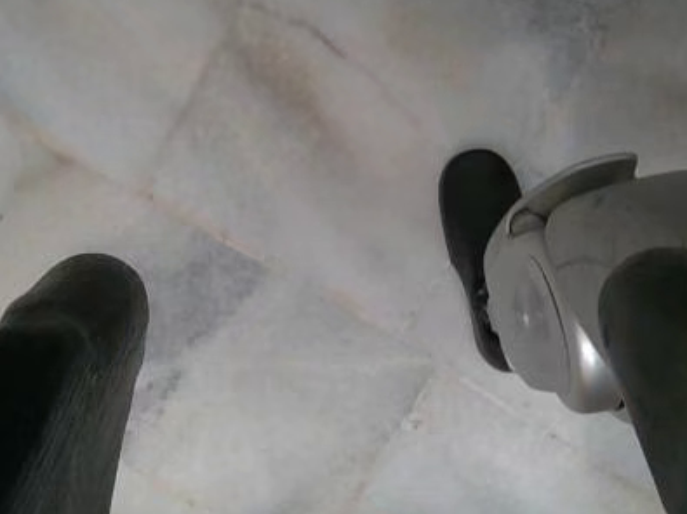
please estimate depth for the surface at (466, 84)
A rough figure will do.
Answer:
The surface at (466, 84) sits about 58 cm away.
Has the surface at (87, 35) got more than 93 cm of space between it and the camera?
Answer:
No.
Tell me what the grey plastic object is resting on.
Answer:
It is on the marble floor.
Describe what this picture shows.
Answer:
A rounded grey plastic object with a black part on its left side rests on a pale, veined marble floor, with dark gripper fingers at the edges of the view.
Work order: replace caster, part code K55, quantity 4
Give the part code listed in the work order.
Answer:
K55
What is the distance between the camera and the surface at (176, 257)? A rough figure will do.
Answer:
63 cm, roughly.
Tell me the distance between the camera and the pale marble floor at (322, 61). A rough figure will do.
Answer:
About 59 cm.
